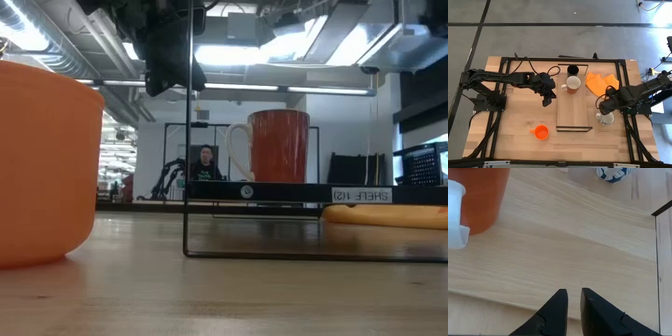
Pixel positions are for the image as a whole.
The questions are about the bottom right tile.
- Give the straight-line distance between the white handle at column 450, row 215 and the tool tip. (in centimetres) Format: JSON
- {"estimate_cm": 9.7}
